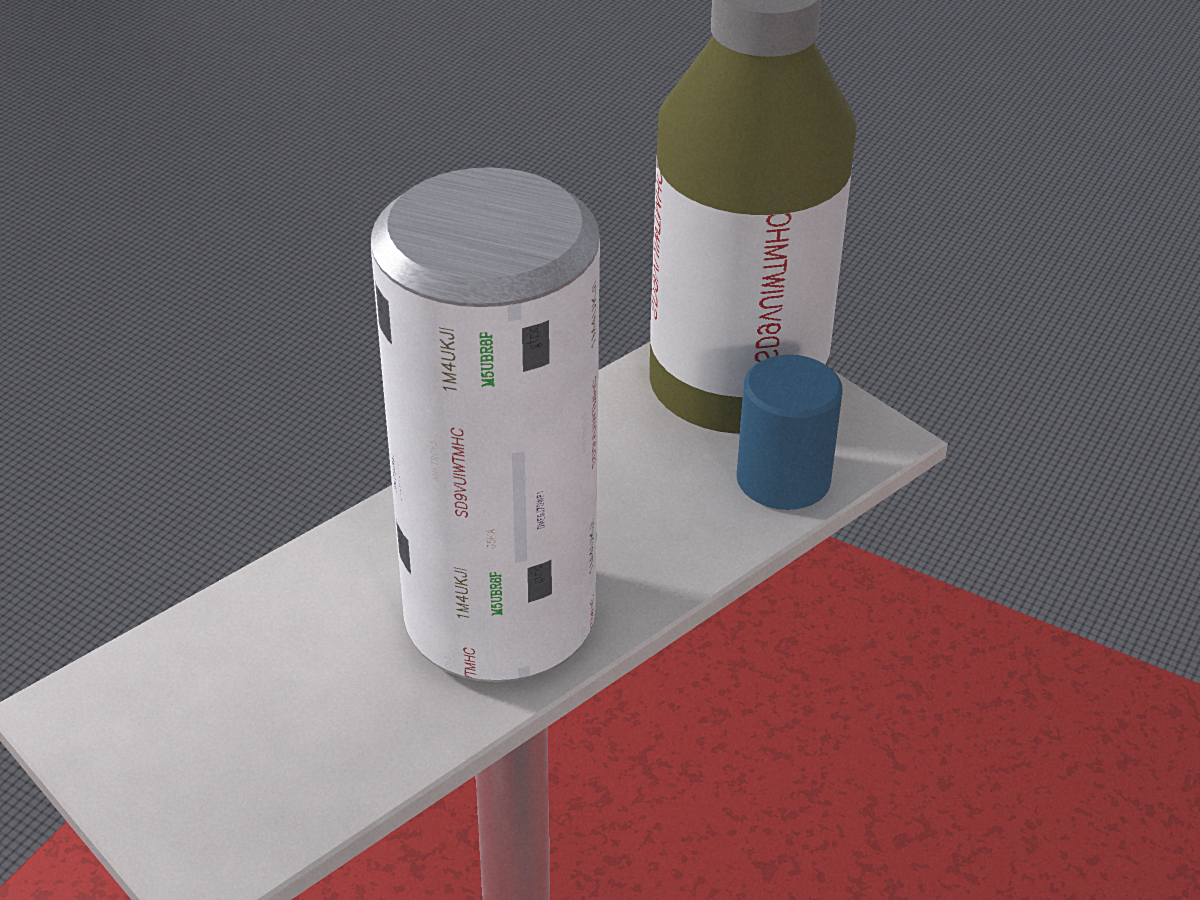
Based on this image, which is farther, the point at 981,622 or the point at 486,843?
the point at 981,622

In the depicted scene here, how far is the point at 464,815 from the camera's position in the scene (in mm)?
781

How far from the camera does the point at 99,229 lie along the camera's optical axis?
90.90 inches

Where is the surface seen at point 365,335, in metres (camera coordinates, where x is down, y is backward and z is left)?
(-0.136, -2.150, 0.278)

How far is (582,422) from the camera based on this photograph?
1.448 ft

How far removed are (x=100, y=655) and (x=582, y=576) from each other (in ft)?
0.444

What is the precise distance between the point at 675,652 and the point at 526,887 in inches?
10.06

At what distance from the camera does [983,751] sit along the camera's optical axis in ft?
2.658

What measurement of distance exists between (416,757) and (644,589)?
8.6 centimetres

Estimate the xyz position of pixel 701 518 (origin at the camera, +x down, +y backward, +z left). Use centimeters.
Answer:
(2.0, -53.9, -3.0)

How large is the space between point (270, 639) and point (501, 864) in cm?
14.4

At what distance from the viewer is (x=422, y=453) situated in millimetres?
438

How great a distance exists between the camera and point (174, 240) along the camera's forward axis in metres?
2.292

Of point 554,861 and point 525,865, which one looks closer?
point 525,865

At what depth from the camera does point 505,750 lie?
479 millimetres

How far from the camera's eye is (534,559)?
1.501ft

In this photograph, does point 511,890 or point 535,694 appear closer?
point 535,694
